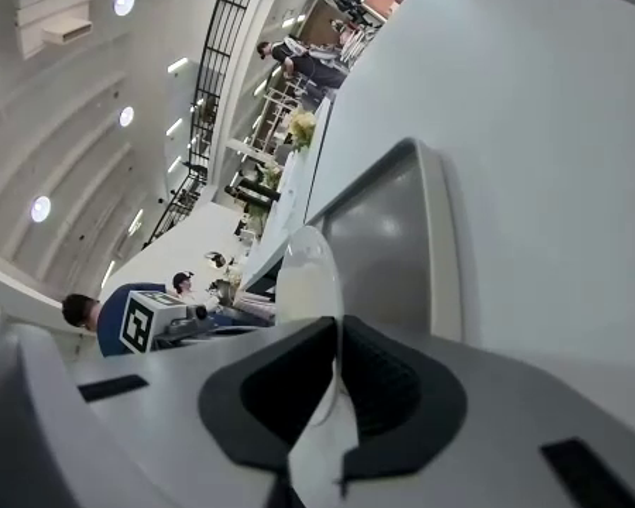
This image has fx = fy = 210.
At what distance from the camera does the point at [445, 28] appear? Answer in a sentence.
Seen from the camera, the point at [445, 28] lies at a depth of 0.190 m.
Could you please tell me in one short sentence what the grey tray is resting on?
The grey tray is on the white table.
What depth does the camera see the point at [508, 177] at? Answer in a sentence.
The point at [508, 177] appears at a camera distance of 0.112 m.
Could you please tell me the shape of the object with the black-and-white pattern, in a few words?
A cube
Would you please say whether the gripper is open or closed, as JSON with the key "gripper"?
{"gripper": "closed"}
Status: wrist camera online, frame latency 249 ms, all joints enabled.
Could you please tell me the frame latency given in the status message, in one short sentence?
The frame latency is 249 ms.
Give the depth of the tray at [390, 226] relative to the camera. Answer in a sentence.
The tray at [390, 226] appears at a camera distance of 0.214 m.
